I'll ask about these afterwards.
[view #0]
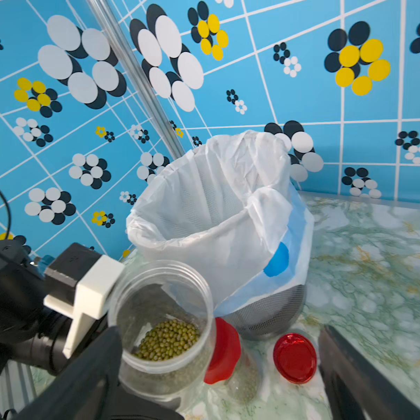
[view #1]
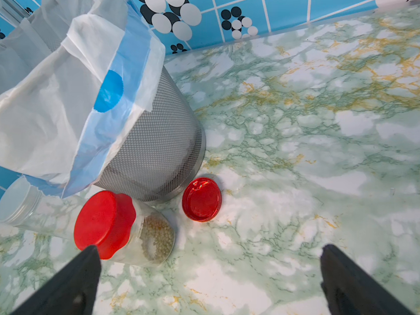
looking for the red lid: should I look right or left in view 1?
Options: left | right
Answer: left
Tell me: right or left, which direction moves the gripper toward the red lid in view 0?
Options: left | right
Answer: right
